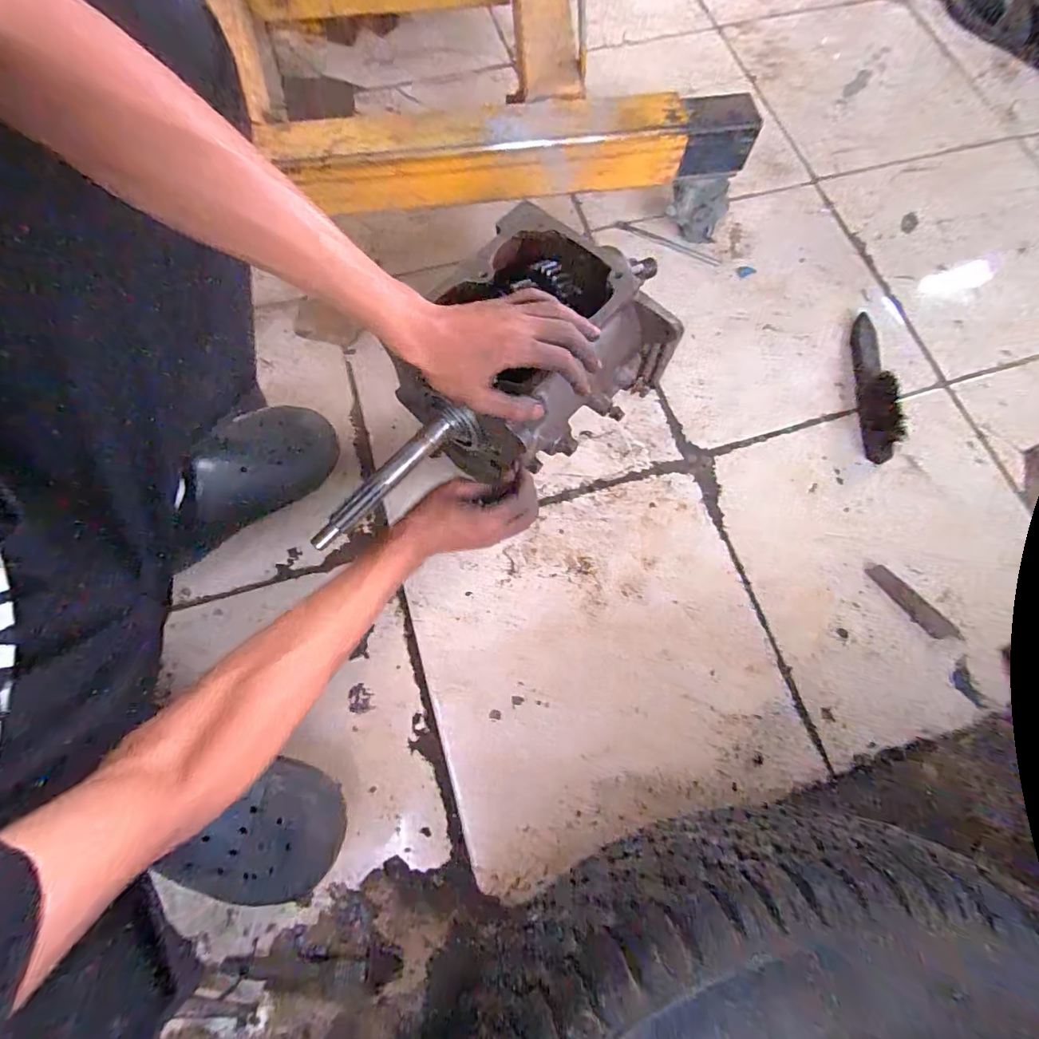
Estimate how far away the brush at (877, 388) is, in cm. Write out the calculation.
Edge pixels: (862, 311), (887, 461)
Physical size across the line of sight ~ 21.0 cm
Size in the image = sqrt((887 - 862)**2 + (461 - 311)**2) = 152 px
Focal length ~ 470 px
Distance = focal length * physical size / size in the image = 470 * 21.0 / 152 = 64.9 cm
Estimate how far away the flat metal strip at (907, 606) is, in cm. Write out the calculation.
Edge pixels: (866, 564), (954, 639)
Physical size across the line of sight ~ 14.3 cm
Size in the image = sqrt((954 - 866)**2 + (639 - 564)**2) = 116 px
Distance = focal length * physical size / size in the image = 470 * 14.3 / 116 = 57.9 cm
